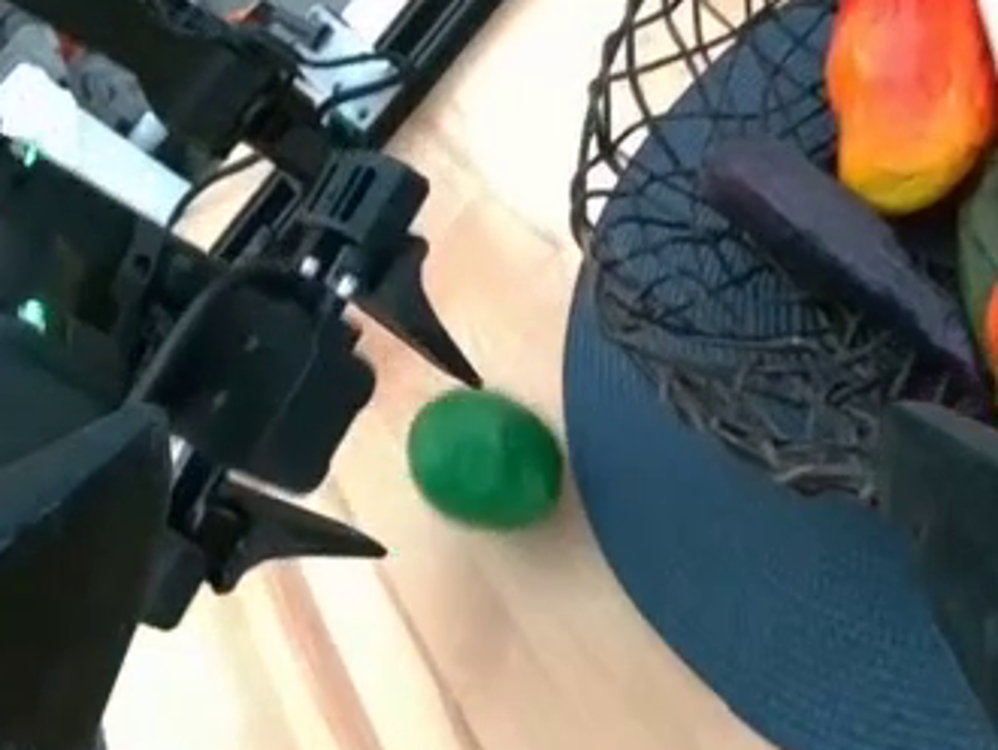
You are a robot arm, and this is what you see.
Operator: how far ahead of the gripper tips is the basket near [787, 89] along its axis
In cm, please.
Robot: 36.1
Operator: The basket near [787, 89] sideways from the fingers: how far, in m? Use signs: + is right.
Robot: 0.157
